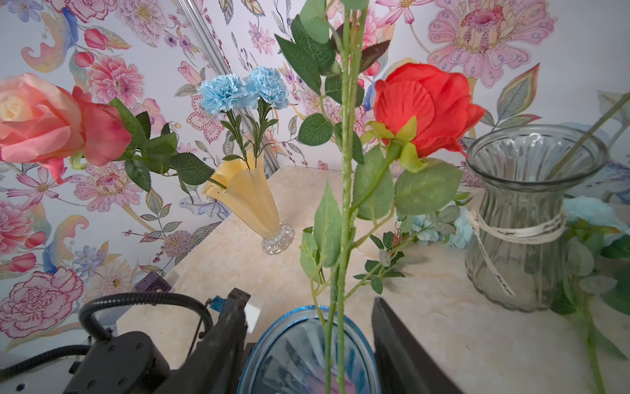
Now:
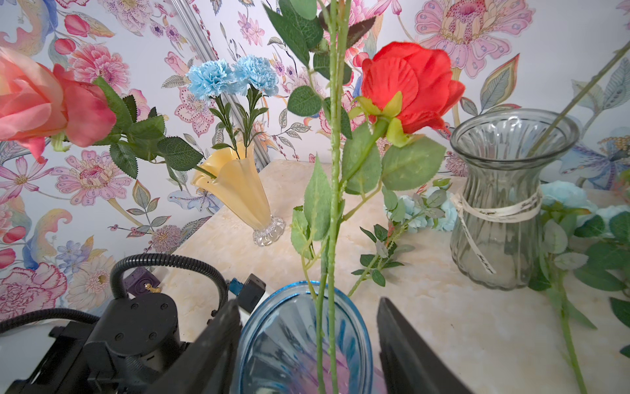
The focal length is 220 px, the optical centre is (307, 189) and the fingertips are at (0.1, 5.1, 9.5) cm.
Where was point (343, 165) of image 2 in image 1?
[354, 190]
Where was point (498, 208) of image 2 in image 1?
[518, 228]
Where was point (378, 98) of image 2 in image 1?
[391, 122]
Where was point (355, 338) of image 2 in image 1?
[364, 370]
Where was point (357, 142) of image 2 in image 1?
[369, 165]
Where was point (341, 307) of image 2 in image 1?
[350, 336]
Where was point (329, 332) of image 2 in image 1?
[338, 360]
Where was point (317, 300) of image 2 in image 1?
[326, 326]
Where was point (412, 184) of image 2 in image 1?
[427, 209]
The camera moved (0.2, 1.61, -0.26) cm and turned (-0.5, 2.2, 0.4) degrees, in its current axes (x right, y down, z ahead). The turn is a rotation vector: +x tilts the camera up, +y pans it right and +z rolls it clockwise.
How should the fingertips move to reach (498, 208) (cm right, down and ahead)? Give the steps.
Same point in image 1: (518, 228)
Lens distortion: small, but non-square pixels can throw off triangulation
Estimated depth ≈ 24.7 cm
Right of the camera = (x - centre x) * depth / focal length = (498 - 307) * 24.7 / 220 = 21.4 cm
Down from the camera = (y - centre y) * depth / focal length = (208 - 189) * 24.7 / 220 = 2.1 cm
Offset = (right, down, depth) - fingertips = (21.4, 2.1, 24.7) - (0.1, 5.1, 9.5) = (21.3, -3.0, 15.2) cm
Between the fingers? no
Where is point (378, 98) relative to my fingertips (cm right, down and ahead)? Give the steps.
Same point in image 1: (391, 122)
Lens distortion: small, but non-square pixels can throw off triangulation
Estimated depth ≈ 16.8 cm
Right of the camera ≈ 5.4 cm
Down from the camera ≈ -6.4 cm
Offset = (right, down, depth) - fingertips = (5.4, -6.4, 16.8) - (0.1, 5.1, 9.5) = (5.3, -11.5, 7.3) cm
Between the fingers? no
